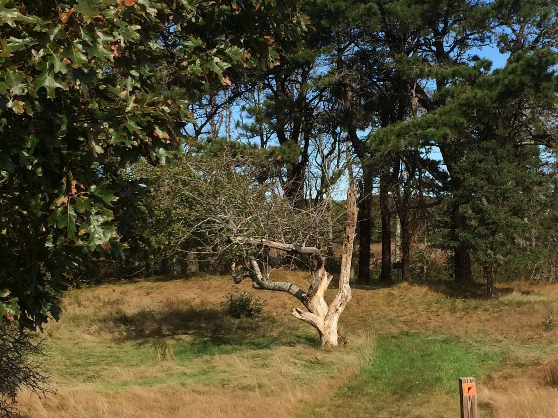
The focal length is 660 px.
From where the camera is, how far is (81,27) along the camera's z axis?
426 centimetres

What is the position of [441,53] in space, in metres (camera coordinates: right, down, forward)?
(7.62, -7.31, 30.24)

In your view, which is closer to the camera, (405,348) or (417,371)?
(417,371)

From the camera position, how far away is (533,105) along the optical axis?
27.7 m

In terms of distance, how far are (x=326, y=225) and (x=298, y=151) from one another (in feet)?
25.7

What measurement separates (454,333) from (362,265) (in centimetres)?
1217

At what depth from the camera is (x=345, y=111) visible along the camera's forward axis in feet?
101

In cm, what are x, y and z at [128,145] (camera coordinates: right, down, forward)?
(-95, -41, 455)

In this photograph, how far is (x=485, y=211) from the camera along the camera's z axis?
26.6m

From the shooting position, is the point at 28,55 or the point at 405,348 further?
the point at 405,348

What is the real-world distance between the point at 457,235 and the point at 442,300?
288 centimetres

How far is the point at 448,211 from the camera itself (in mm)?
29683

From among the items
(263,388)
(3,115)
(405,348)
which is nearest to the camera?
(3,115)

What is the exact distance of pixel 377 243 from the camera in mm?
50038

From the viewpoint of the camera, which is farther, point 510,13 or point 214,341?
point 510,13

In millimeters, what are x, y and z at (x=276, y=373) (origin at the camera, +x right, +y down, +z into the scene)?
(-1, 3940, 15908)

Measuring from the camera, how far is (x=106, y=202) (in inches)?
177

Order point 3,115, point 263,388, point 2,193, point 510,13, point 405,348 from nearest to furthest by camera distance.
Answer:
point 3,115
point 2,193
point 263,388
point 405,348
point 510,13

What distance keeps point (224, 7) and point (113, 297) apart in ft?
78.1

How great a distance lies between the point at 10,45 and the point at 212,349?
56.0ft

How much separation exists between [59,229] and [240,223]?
48.7 ft

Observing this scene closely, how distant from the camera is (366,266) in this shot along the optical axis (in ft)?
110

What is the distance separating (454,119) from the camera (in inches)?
990
